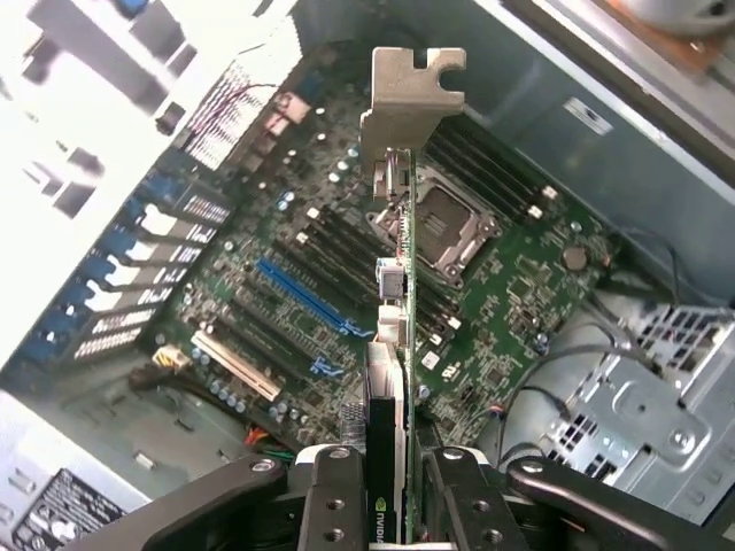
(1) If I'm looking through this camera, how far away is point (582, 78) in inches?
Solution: roughly 9.5 inches
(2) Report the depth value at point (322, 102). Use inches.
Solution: roughly 15.2 inches
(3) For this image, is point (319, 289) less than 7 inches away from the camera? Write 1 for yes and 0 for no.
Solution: 0
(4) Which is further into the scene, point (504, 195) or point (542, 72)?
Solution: point (504, 195)
